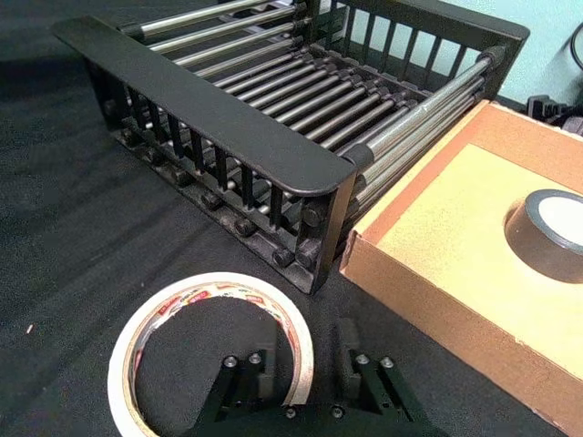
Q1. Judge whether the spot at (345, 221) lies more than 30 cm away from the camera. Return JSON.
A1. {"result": false}

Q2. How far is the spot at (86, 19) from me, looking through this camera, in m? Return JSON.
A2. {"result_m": 0.228}

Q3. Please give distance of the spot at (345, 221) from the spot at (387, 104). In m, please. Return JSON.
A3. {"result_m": 0.190}

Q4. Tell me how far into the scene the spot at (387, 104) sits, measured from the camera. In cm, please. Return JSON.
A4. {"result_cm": 33.1}

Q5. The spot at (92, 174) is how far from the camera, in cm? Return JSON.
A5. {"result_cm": 25.7}

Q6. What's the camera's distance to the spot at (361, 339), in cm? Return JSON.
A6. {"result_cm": 18.6}

